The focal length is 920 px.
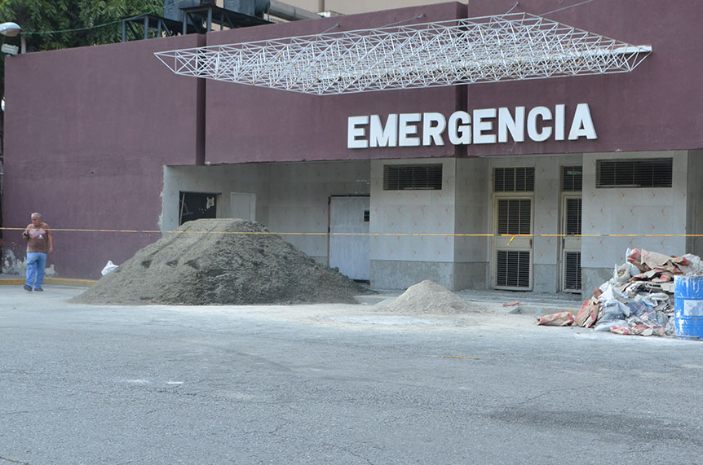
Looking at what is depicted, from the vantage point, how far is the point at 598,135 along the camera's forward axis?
1945cm

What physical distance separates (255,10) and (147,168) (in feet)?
19.7

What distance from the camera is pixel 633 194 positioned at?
20038 millimetres

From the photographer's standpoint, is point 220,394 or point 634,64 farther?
point 634,64

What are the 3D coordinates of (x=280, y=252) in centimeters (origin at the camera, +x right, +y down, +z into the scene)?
(-170, 47, 2206)

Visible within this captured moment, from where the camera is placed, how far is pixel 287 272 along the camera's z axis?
21.3 m

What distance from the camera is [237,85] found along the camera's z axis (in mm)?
24819

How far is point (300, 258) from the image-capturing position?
22301 mm

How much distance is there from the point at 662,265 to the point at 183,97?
14570mm

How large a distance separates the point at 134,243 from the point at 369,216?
696cm

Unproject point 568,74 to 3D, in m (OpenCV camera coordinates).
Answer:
(4.63, -3.37, 19.44)

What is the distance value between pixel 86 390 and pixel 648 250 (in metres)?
14.3

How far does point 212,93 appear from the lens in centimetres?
2540

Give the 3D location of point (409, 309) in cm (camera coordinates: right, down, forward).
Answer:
(116, 152, 1817)

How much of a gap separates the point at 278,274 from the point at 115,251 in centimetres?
821

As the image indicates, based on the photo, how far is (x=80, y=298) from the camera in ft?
65.7

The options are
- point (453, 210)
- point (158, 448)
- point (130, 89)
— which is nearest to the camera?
point (158, 448)

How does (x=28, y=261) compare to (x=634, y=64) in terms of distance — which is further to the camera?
(x=28, y=261)

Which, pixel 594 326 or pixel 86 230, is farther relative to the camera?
pixel 86 230

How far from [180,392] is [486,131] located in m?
13.7

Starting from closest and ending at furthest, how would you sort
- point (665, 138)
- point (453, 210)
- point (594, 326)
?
point (594, 326)
point (665, 138)
point (453, 210)

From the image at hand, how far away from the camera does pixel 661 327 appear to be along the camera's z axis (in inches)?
590

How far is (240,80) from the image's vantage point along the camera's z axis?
75.5 feet
